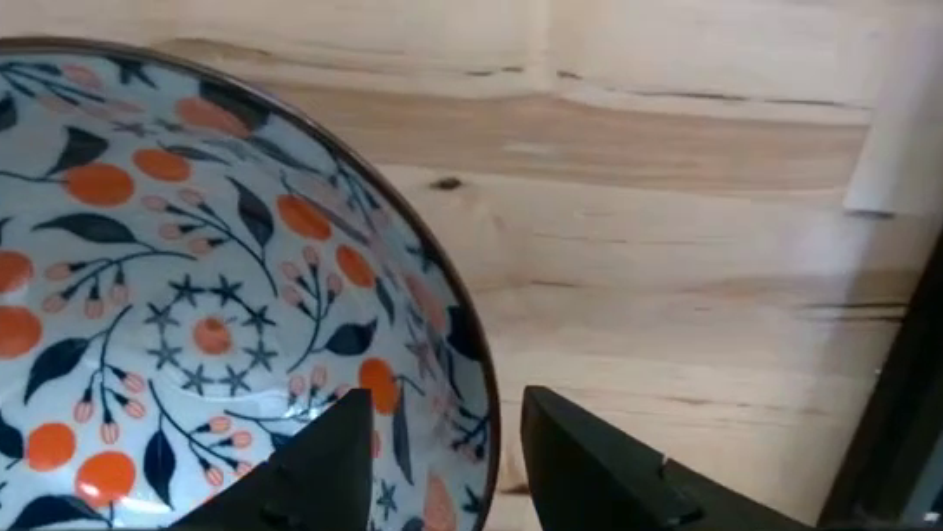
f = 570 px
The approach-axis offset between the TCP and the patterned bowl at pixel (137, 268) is 22 millimetres.
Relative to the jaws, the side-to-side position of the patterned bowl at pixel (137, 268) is 67 millimetres to the left.
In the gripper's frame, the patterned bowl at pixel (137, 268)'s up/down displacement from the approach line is 22 millimetres up.
